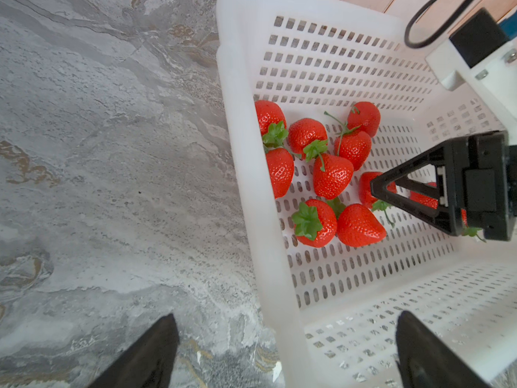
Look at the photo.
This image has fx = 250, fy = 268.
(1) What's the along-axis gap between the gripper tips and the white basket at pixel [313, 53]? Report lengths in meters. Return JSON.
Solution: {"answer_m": 0.180}
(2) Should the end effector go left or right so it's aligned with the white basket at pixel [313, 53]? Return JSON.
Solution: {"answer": "right"}
